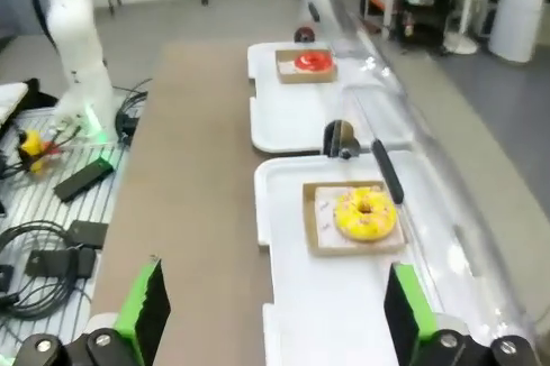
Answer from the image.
**If the camera pans right, does the yellow donut located at (364, 212) leave the frame earlier or later than whatever is at the centre right now?**
later

**Should a planner that only sees the right half of the picture be able to grasp the yellow donut located at (364, 212)?**
yes

